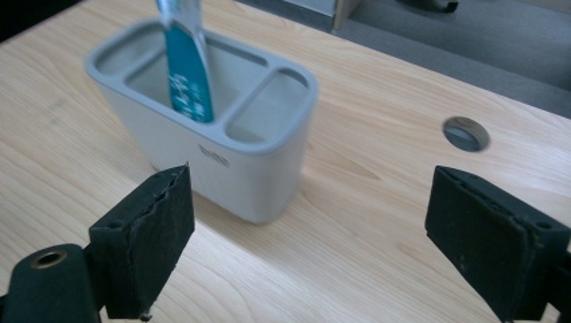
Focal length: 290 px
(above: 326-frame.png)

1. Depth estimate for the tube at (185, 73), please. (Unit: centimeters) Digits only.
19.2
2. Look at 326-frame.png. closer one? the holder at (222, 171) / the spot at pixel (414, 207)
holder at (222, 171)
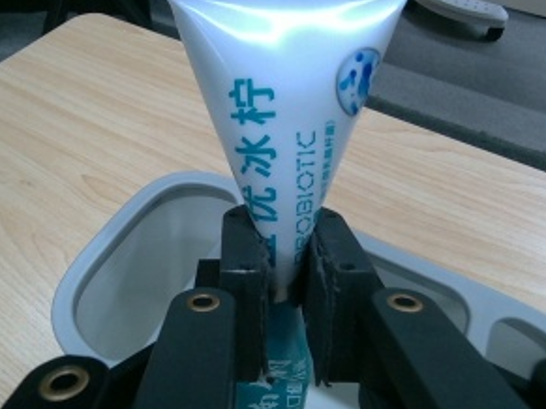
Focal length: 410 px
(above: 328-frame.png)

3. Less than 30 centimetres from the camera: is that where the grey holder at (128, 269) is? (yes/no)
Yes.
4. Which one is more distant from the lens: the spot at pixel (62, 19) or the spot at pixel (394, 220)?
spot at pixel (62, 19)
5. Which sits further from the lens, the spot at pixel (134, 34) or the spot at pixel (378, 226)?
spot at pixel (134, 34)
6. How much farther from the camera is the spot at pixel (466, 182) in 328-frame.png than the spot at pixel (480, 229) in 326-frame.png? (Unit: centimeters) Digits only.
24.2
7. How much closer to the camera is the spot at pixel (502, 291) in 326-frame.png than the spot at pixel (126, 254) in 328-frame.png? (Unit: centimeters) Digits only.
7.3
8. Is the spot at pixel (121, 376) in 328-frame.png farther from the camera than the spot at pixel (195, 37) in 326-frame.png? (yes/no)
No.
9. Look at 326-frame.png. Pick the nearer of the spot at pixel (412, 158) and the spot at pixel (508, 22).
spot at pixel (412, 158)
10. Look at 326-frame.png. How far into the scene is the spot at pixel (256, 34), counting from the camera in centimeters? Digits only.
40.2
